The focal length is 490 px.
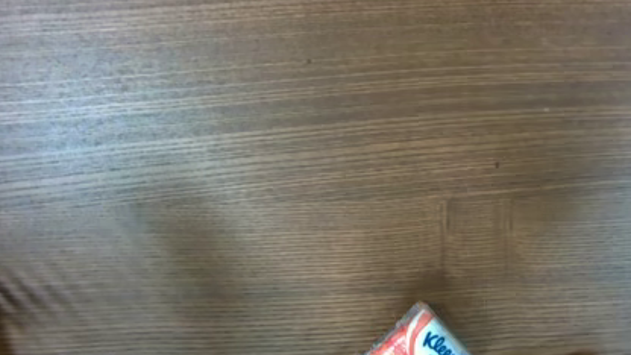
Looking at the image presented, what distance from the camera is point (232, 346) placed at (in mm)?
268

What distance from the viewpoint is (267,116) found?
10.61 inches

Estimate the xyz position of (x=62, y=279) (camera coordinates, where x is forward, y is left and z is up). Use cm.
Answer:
(27.1, 13.2, -5.5)

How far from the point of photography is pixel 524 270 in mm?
264

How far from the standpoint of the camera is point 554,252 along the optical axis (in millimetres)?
263

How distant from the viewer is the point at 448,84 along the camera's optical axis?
0.27m

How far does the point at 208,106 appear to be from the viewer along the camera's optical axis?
0.888 feet

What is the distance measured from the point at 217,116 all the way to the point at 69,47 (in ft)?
0.27

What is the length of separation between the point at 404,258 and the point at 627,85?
0.526 feet

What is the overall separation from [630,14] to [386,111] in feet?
0.49

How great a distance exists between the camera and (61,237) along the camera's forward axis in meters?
0.27

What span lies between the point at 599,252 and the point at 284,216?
180 millimetres

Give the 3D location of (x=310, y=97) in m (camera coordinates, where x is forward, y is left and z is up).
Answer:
(0.269, 0.002, 0.042)

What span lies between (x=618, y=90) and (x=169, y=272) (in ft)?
0.88

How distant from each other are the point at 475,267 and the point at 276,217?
0.11 meters

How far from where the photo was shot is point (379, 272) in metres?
0.27

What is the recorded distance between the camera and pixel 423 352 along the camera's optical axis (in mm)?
234

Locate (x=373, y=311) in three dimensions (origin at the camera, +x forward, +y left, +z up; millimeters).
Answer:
(266, -33, -74)
